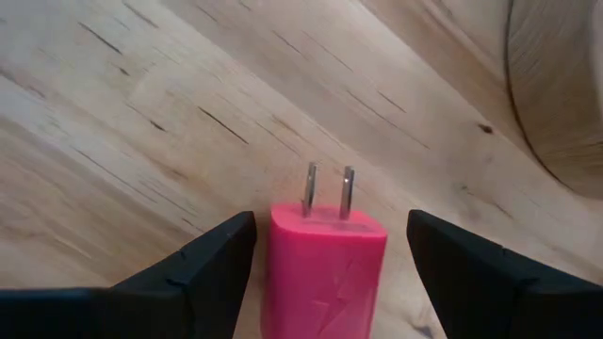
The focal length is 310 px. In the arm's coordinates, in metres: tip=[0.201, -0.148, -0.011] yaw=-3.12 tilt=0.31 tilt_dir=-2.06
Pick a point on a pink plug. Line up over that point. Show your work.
Pink plug: pixel (324, 268)
Spot straight below the gripper: (337, 221)
Offset right in the image ≈ -0.010 m
Offset up in the image ≈ -0.007 m
Image right, in the arm's axes = (cos(yaw), sin(yaw)) = (cos(-3.12), sin(-3.12)) = (-1.000, -0.022)
Image up, in the arm's axes = (-sin(yaw), cos(yaw)) = (0.022, -1.000)
Move = offset right × image right + offset up × image up = -0.010 × (-1.000, -0.022) + (-0.007) × (0.022, -1.000) = (0.010, 0.007) m
Goal = tip + move = (0.201, -0.148) + (0.010, 0.007) = (0.211, -0.141) m
Distance to move = √(0.010² + 0.007²) = 0.012 m
Lined up to begin with (within 0.02 m)? 0.012 < 0.02, so yes
